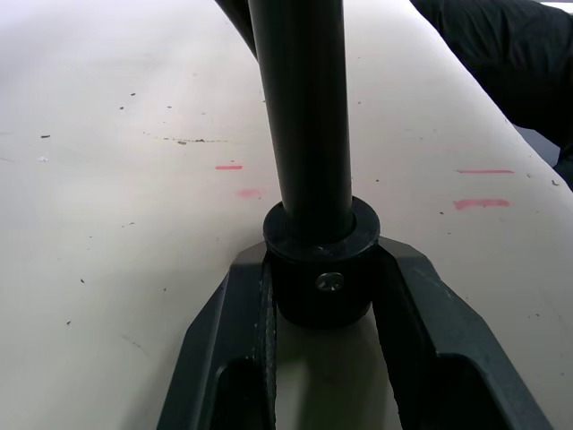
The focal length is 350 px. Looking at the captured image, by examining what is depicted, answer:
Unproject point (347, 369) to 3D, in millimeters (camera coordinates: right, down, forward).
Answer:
(16, 38, 88)

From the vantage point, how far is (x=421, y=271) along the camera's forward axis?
70 mm

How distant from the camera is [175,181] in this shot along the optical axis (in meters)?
0.14

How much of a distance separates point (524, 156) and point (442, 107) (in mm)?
47

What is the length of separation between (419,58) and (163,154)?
0.558 feet

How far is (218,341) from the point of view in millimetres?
61

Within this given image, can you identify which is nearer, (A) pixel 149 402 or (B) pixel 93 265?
(A) pixel 149 402

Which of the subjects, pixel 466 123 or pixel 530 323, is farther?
pixel 466 123

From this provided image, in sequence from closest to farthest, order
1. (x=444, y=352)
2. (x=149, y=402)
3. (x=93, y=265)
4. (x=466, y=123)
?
1. (x=444, y=352)
2. (x=149, y=402)
3. (x=93, y=265)
4. (x=466, y=123)

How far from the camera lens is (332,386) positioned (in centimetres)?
8.5

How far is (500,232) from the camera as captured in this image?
11.6cm

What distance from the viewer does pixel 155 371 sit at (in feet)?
0.28

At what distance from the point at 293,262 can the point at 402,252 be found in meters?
0.02

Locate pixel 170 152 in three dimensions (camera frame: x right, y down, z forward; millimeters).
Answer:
(-49, -27, 150)

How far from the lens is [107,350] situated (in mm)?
89

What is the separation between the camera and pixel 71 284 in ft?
0.34

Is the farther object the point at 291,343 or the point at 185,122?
the point at 185,122

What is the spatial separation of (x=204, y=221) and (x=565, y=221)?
123mm

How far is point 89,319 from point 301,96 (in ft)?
0.27

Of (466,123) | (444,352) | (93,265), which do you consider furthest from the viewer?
(466,123)

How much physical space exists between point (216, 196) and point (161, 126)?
0.06 m

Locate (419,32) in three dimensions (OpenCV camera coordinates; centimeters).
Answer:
(9.7, -13.3, 25.2)

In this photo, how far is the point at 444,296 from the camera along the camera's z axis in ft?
0.21
